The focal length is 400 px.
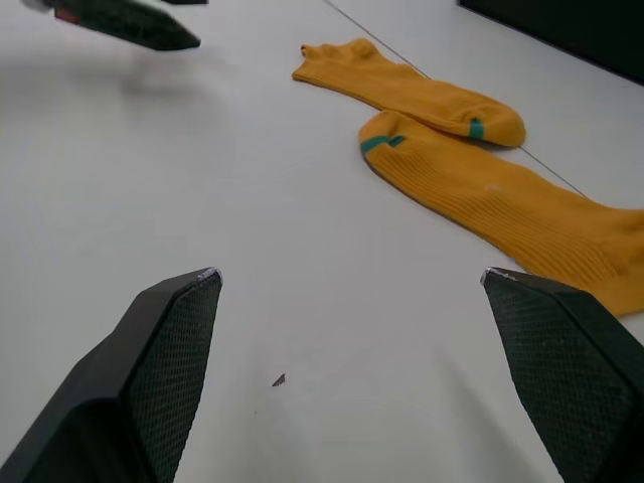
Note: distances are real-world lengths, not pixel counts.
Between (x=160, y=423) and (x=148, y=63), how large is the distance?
0.33 meters

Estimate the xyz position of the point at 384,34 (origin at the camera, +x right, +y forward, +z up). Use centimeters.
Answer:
(6.9, 42.3, 22.3)

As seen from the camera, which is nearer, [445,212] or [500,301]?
[500,301]

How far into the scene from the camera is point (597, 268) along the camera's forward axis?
0.20 m

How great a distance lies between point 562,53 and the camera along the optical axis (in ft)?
1.43

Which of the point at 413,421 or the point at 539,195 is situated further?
the point at 539,195

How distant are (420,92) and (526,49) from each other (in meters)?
0.20

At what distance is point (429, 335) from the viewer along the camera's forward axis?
0.17 metres

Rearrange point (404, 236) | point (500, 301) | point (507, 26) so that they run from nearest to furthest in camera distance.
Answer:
point (500, 301) → point (404, 236) → point (507, 26)

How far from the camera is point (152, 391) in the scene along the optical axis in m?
0.06

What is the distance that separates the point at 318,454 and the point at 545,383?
86 mm

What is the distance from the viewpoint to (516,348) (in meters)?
0.09

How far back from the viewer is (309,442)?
136mm

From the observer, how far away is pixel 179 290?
79 mm

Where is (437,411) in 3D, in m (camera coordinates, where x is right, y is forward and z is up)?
(0.044, 0.149, -0.065)

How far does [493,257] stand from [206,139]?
0.625 ft

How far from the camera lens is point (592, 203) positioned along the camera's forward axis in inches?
9.43

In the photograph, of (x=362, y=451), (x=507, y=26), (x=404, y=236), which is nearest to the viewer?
(x=362, y=451)

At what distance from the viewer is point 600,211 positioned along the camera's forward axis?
23.3 centimetres

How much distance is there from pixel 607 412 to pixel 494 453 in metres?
0.09

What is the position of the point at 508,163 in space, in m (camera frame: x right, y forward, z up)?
(0.126, 0.263, 0.052)

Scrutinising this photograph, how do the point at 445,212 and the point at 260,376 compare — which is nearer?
the point at 260,376

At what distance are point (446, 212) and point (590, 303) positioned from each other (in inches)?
6.18
